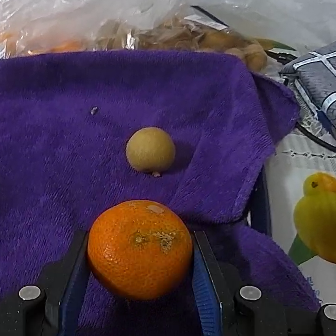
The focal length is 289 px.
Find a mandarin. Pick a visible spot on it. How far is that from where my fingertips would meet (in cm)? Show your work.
Where the fingertips would meet: pixel (141, 245), depth ≈ 12.9 cm
Mandarin: pixel (140, 249), depth ≈ 9.7 cm
Forward = object depth - fingertip depth = 9.7 - 12.9 = -3.2 cm
Right of the fingertips ≈ -0.1 cm
Down from the fingertips ≈ -0.8 cm
Distance = √(forward² + right² + down²) = √((-3.2)² + (-0.1)² + (-0.8)²) = 3.3 cm
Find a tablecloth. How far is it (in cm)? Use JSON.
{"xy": [328, 221], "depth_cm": 14.0}
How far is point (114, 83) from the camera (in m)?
0.218
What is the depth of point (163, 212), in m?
0.110
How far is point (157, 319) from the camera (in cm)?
11.2
